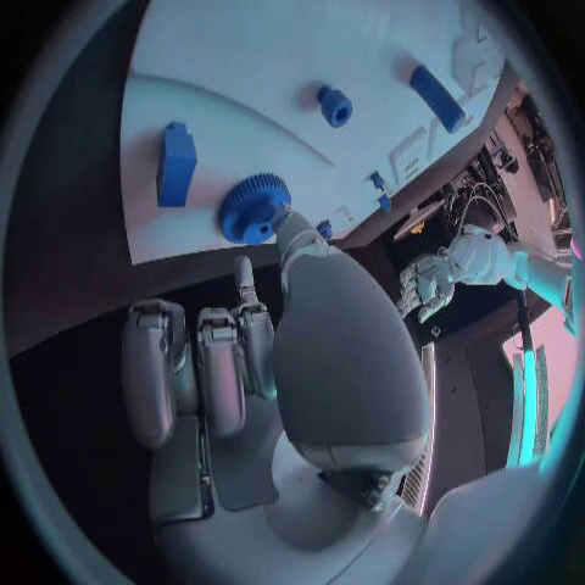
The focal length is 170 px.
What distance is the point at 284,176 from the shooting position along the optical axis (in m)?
0.114

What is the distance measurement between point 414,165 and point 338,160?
16.8 cm

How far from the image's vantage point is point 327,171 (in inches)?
5.14

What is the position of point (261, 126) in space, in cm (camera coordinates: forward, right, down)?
(7.0, -1.4, -7.1)

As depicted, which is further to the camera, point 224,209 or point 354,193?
point 354,193

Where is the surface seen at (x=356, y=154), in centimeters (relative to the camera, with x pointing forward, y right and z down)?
(12.3, 6.3, -10.1)

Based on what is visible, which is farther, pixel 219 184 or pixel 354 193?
pixel 354 193

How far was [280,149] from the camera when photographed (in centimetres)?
9.0

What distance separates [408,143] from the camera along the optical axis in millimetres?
125

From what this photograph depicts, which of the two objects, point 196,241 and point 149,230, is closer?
point 149,230

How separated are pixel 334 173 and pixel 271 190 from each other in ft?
0.240

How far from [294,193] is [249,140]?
0.232ft

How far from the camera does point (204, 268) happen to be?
0.585 ft

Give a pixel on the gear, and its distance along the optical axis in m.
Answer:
(255, 207), 0.110 m

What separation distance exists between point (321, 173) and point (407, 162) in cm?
14.4

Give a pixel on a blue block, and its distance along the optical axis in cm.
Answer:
(176, 162), 4.2 cm

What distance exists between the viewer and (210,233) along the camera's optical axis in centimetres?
12.8

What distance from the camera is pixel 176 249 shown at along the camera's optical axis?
11.8 cm

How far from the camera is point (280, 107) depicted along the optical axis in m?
0.061
